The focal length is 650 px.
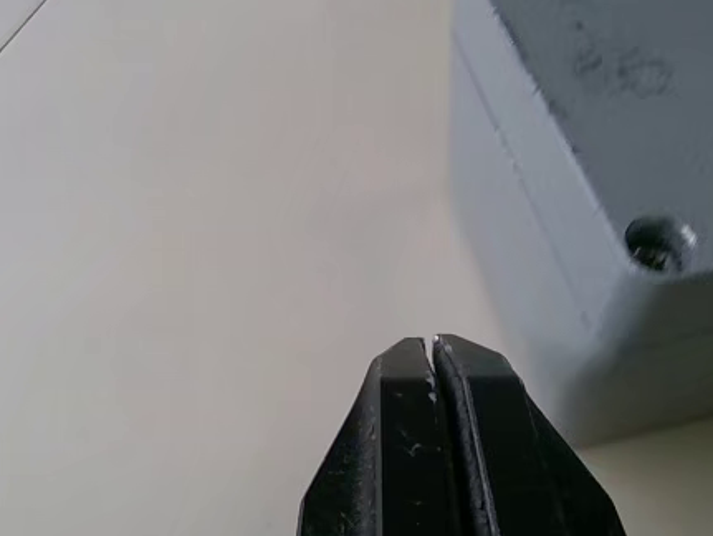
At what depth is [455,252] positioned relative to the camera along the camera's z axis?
13.8 centimetres

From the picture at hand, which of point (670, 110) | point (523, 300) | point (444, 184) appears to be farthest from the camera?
point (444, 184)

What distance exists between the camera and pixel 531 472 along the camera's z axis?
6.3cm

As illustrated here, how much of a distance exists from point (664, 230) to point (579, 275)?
0.013 metres

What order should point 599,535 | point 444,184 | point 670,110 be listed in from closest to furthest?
point 599,535
point 670,110
point 444,184

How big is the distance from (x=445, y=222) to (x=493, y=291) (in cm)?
2.2

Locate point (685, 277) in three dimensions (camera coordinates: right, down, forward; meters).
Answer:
(0.036, 0.001, 0.071)

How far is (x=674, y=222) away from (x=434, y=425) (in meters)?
0.036

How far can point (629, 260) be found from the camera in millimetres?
72

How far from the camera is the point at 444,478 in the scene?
0.206ft

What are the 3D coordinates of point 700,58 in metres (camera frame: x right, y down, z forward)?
(0.047, -0.029, 0.090)

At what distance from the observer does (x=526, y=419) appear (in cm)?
7.0

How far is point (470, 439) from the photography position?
0.221ft

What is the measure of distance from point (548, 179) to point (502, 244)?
1.05 inches

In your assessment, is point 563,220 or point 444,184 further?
point 444,184

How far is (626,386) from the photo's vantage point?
9.3 centimetres

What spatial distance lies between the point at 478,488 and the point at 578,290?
0.036 meters

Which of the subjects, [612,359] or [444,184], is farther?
[444,184]

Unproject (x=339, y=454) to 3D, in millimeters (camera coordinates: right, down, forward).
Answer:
(-2, 20, 68)

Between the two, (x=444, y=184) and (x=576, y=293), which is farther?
(x=444, y=184)

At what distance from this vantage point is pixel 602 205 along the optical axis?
77 millimetres

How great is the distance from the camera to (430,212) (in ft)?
0.476

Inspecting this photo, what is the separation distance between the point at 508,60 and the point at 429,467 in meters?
0.061
